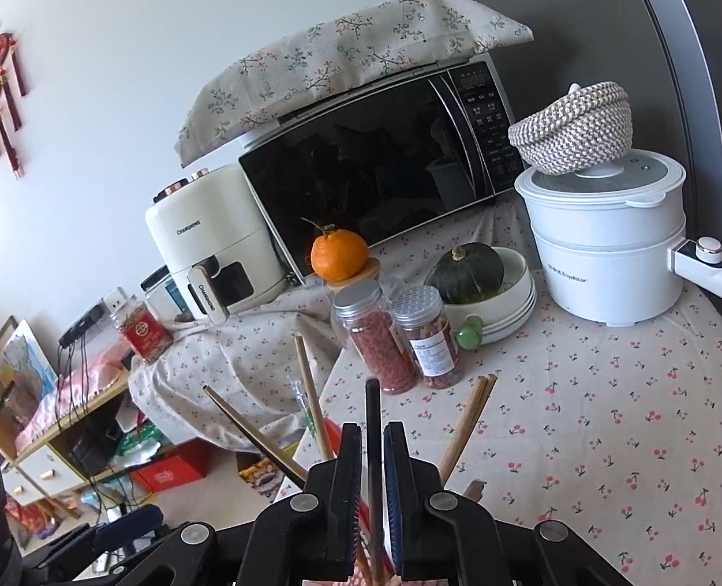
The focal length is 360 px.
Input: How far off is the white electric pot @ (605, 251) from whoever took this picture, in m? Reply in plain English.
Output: 0.320 meters from the camera.
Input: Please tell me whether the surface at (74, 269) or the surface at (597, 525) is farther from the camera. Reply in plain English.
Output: My answer is the surface at (74, 269).
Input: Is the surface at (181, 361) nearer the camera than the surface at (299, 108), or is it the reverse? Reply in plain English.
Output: the surface at (299, 108)
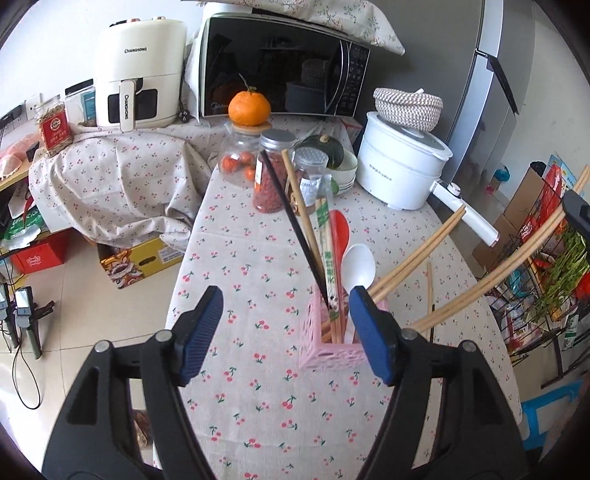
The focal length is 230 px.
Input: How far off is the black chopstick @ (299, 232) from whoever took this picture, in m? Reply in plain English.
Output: 0.174 meters from the camera.
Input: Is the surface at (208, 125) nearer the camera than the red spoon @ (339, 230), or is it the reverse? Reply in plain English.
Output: the red spoon @ (339, 230)
